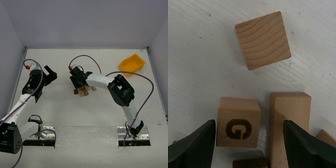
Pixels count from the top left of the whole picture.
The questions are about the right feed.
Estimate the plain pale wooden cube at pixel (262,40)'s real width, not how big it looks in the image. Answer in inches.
1.3 inches
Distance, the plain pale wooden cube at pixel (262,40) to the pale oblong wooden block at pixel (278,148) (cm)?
8.4 centimetres
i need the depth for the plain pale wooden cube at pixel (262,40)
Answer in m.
0.131 metres
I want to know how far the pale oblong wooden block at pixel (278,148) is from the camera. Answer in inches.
6.1 inches
